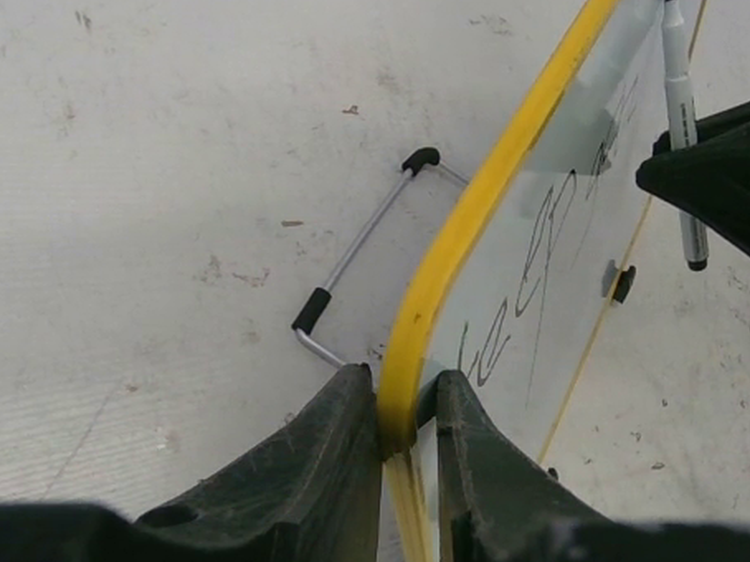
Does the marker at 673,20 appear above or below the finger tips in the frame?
above

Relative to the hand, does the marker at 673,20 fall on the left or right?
right

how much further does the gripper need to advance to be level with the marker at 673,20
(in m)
0.141

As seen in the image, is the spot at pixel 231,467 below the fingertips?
yes

